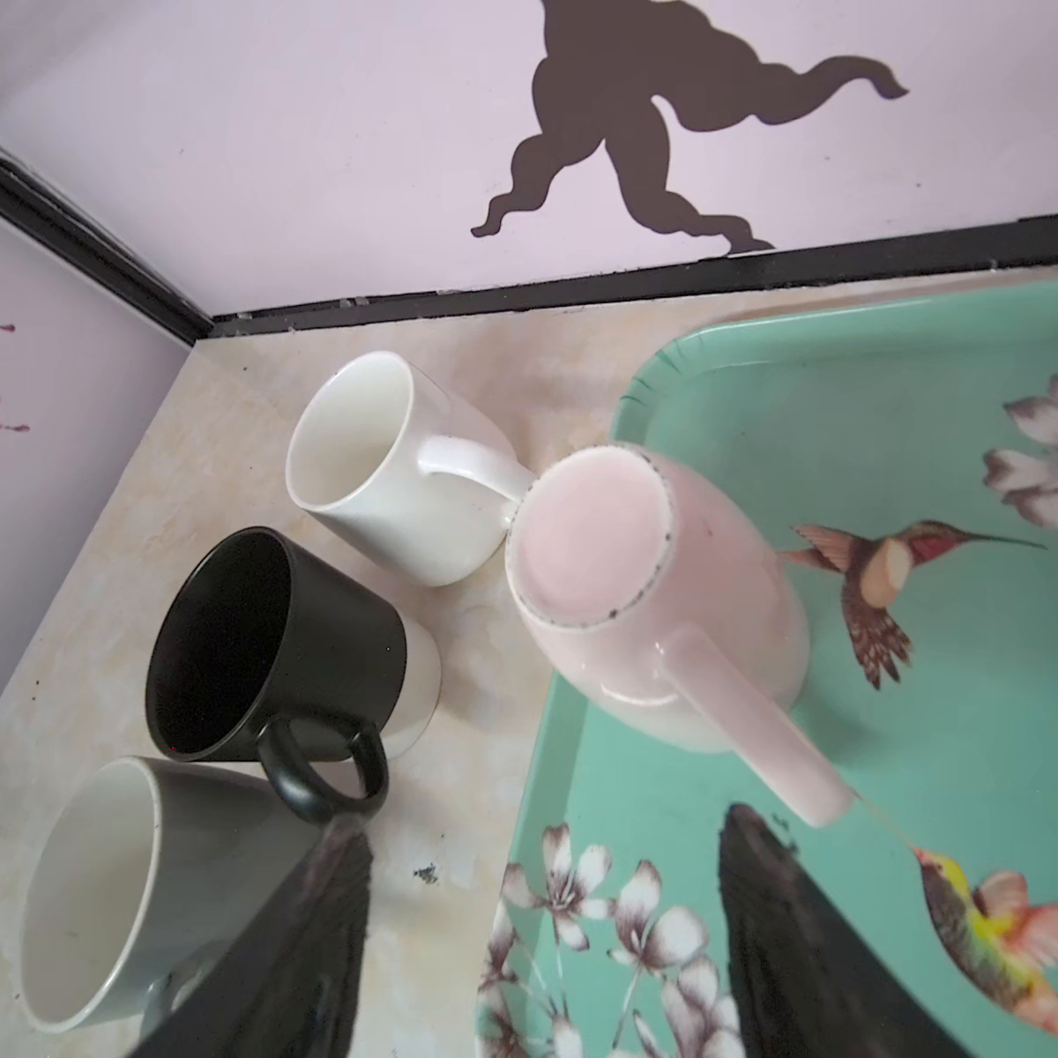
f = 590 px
Input: To place the white mug near column 407, row 472 at the black ceramic mug near column 295, row 674, would a person move it down or up in the picture?
a. down
b. up
Output: a. down
Input: Imagine someone sliding the teal tray near column 842, row 416 over to the white mug near column 407, row 472. Right or left, in the image?
a. left
b. right
Output: a. left
Input: Taking the teal tray near column 842, row 416 as reference, does the black ceramic mug near column 295, row 674 lie to the right or left of it in the picture?
a. left
b. right
Output: a. left
Input: For the black ceramic mug near column 295, row 674 to reach the teal tray near column 842, row 416, which vertical direction in the image does it need to move?
a. up
b. down
Output: a. up
